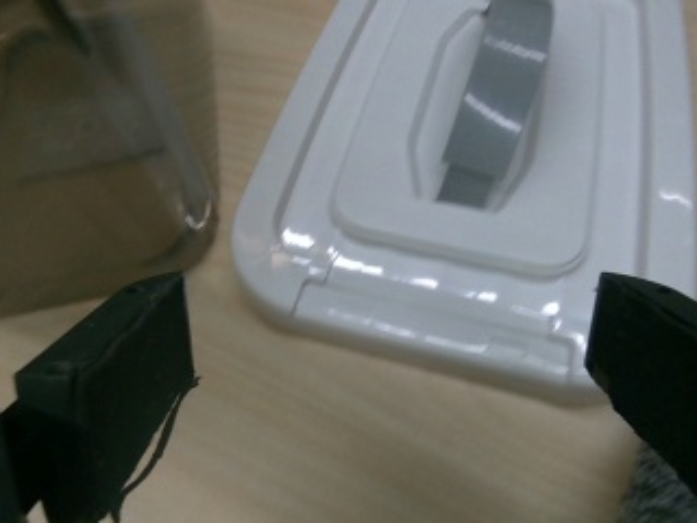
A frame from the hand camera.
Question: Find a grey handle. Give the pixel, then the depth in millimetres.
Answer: (504, 88), 177 mm

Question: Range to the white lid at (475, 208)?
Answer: Maybe 184 mm.

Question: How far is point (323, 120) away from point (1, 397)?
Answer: That's roughly 167 mm.

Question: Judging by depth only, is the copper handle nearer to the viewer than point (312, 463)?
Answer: No copper handle in view, so I can't say.

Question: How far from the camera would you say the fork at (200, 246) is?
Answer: This image doesn't seem to have a fork in it.

